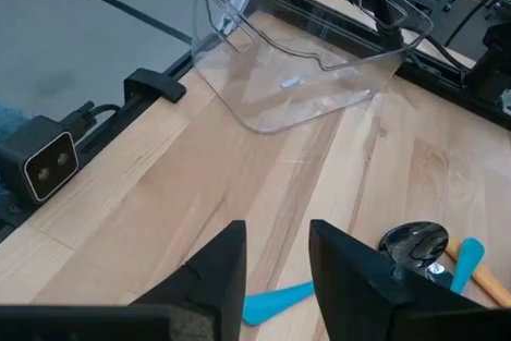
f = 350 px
Query: If this photo were mirrored left to right, would the blue handle seen at <472, 252> end up on the right half?
Result: No.
Query: Suppose the image is cut down the middle and the two halves trade places. Would the blue handle seen at <472, 252> then sit in the left-hand half?
Result: Yes.
